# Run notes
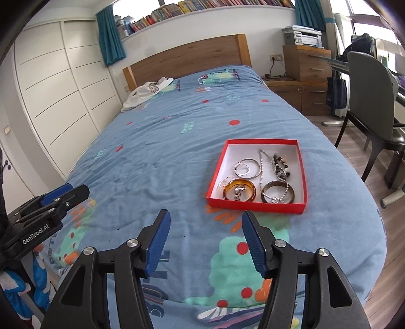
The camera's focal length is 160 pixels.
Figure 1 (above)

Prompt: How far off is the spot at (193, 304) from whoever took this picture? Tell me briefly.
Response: Estimated at 20.2 centimetres.

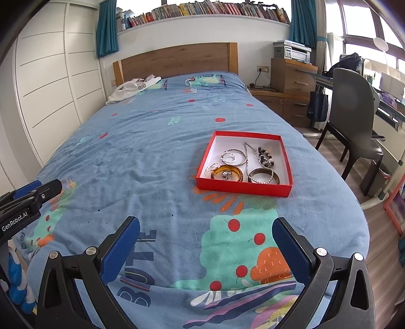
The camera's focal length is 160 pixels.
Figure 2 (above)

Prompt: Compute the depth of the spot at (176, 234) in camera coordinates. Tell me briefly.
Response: About 26.2 centimetres.

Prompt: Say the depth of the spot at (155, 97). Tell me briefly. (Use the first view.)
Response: Roughly 133.5 centimetres from the viewpoint.

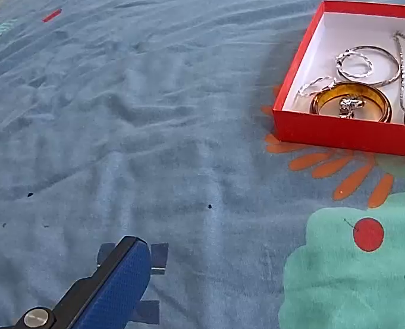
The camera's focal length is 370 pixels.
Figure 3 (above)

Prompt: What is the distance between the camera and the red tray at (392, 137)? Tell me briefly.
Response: Roughly 25.4 centimetres.

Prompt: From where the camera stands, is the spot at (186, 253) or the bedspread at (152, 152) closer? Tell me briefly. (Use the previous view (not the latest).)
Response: The spot at (186, 253).

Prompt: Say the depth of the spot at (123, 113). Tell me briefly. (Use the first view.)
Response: Roughly 134.7 centimetres.

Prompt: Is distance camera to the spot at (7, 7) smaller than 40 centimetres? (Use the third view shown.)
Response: No.

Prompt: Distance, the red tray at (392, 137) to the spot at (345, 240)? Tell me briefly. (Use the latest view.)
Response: ~9.3 centimetres

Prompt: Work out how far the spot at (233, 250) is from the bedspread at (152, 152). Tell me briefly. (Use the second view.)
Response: About 36.7 centimetres apart.

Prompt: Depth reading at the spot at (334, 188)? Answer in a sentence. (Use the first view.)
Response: The depth is 26.9 centimetres.

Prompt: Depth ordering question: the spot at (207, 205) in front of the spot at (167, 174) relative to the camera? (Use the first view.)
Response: Yes.

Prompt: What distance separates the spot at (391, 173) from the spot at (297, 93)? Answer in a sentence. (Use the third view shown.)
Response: It comes to 12.3 centimetres.

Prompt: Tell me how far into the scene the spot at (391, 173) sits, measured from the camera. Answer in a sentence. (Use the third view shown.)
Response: Its depth is about 25.6 centimetres.

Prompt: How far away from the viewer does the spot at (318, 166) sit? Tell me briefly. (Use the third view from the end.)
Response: 32.9 centimetres from the camera.

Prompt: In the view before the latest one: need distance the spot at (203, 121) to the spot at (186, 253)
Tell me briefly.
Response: Best guess: 52.4 centimetres.

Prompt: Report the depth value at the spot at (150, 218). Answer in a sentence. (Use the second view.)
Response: The spot at (150, 218) sits about 28.9 centimetres away.

